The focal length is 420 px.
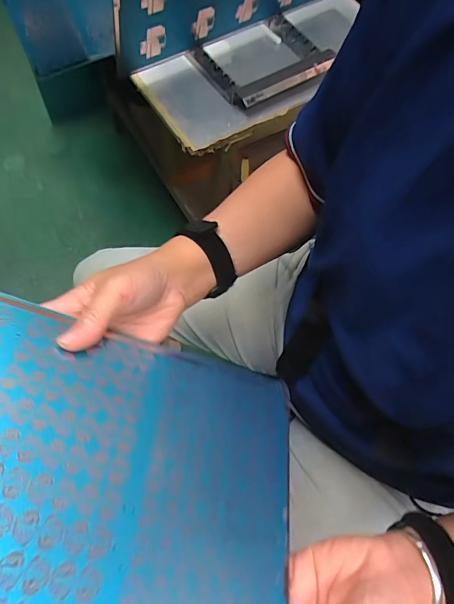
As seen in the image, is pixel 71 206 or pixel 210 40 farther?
pixel 71 206

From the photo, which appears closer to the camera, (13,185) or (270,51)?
(270,51)

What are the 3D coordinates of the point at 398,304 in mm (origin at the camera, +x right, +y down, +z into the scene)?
(106, 2, 260)

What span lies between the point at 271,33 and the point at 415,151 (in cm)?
64.0

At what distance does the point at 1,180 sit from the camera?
1207mm

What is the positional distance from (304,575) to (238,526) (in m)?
0.07

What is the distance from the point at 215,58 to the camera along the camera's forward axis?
711 millimetres

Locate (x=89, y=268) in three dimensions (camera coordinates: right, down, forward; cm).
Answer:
(-20.0, -4.8, 61.4)

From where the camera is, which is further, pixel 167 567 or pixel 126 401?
pixel 126 401

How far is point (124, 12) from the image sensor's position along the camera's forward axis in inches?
21.56

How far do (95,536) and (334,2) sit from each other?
0.91 m

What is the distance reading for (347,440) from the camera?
0.44 m

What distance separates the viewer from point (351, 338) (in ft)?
1.07

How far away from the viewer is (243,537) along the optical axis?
0.27 metres

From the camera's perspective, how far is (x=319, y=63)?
680 millimetres

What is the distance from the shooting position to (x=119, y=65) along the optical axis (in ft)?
2.07

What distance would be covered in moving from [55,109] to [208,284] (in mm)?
1052

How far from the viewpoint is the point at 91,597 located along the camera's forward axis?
21.7 cm

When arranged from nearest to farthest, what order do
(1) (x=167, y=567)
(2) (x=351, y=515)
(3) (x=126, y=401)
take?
1. (1) (x=167, y=567)
2. (3) (x=126, y=401)
3. (2) (x=351, y=515)

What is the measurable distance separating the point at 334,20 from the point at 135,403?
32.91 inches

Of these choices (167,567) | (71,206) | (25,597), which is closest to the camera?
(25,597)

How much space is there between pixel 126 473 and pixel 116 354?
0.274 feet

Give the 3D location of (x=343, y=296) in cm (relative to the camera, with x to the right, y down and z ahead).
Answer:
(8.7, -0.4, 31.6)
